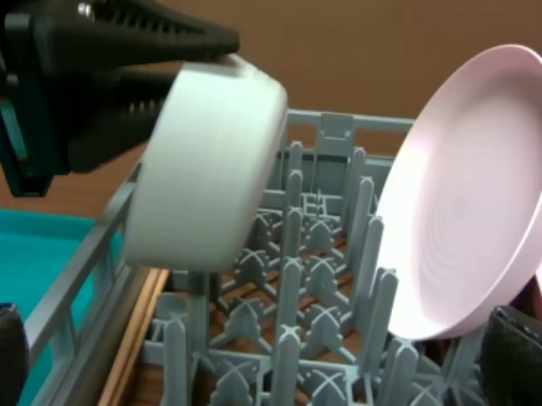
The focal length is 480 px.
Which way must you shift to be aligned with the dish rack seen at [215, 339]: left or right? Left.
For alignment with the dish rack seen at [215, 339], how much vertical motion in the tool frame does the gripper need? Down: 16.1cm.
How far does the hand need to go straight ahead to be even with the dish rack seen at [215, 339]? 15.6cm.
